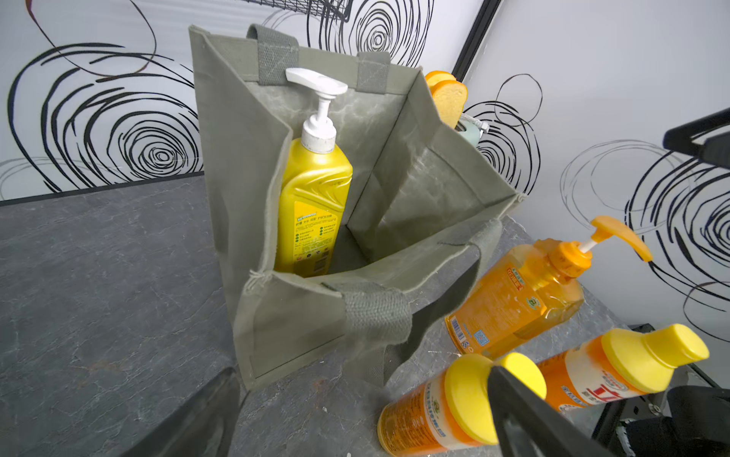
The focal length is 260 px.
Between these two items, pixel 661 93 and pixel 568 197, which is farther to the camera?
pixel 568 197

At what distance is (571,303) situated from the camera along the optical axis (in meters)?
0.29

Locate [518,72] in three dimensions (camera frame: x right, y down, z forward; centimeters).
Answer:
(40.1, -38.0, 65.4)

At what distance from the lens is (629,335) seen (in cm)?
25.0

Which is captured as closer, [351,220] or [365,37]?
[351,220]

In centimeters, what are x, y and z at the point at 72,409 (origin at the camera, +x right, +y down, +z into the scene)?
(-30.3, 17.4, 26.6)

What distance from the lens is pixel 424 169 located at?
298 millimetres

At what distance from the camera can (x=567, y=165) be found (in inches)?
24.36

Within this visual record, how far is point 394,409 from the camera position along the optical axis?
0.28 metres

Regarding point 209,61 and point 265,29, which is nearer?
point 209,61

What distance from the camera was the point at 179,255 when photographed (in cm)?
39.7

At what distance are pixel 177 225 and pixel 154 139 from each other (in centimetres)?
17.0

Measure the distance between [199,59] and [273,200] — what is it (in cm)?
13.1

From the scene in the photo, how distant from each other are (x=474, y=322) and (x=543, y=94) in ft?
1.89

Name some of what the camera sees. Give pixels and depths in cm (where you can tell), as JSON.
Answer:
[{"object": "big yellow white-pump bottle", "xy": [312, 213], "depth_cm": 30.9}, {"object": "small orange bottle", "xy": [438, 407], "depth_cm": 19.9}, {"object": "grey-green shopping bag", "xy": [291, 316]}]

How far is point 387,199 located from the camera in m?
0.38

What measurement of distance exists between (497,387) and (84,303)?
0.47 meters

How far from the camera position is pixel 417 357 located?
39.6 centimetres
